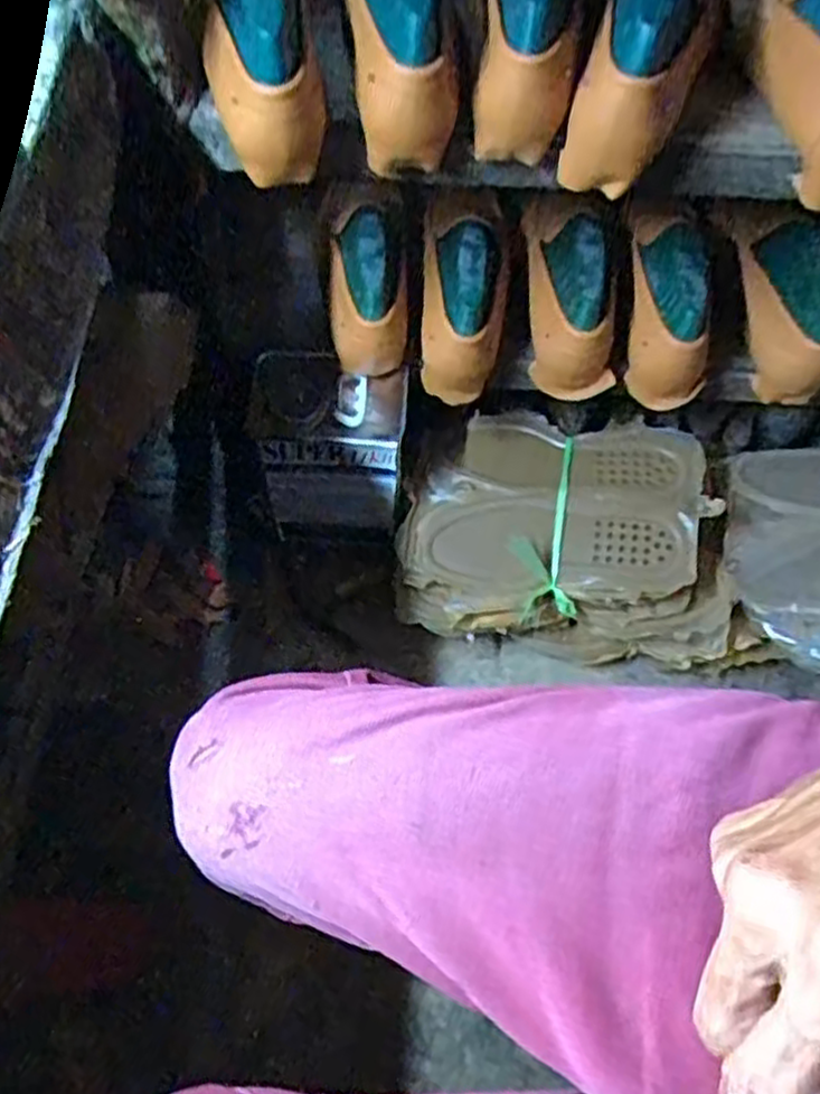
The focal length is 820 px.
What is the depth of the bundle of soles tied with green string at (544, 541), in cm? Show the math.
Edges: (397, 602), (732, 602)
Actual size ≈ 37.1 cm
Size in pixels = 732 - 397 = 335 px
Distance = focal length × actual size / size in pixels = 820 × 37.1 / 335 = 90.8 cm
